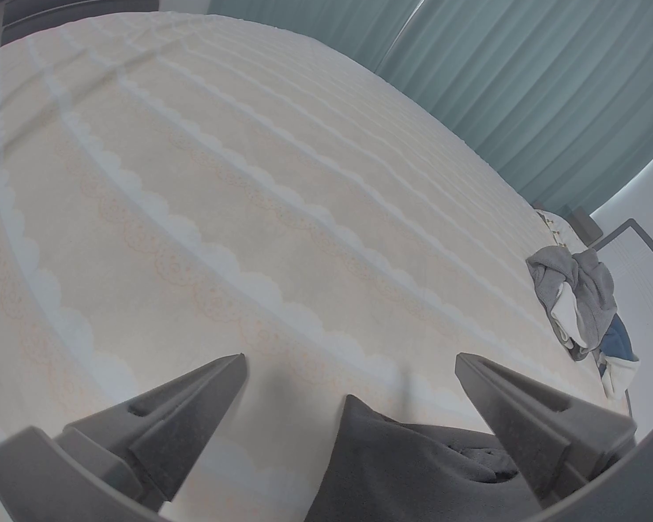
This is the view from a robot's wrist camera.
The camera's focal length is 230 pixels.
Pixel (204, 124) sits 0.174 m from the camera.
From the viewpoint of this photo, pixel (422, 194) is 0.281 m away.
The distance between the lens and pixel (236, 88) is 0.232 m.
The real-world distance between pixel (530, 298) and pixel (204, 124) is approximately 0.481 m.
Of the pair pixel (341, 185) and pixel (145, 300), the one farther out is pixel (341, 185).
